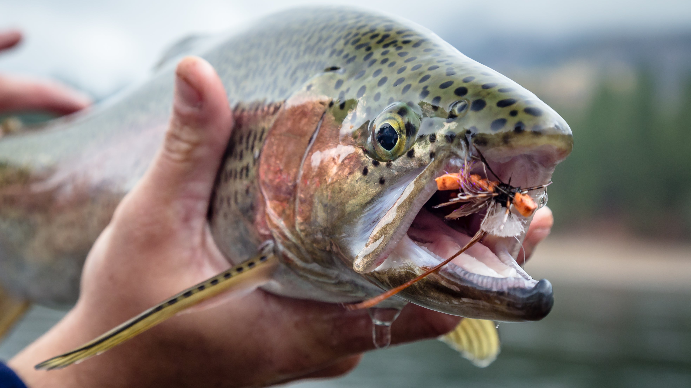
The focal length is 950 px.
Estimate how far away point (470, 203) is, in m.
0.270
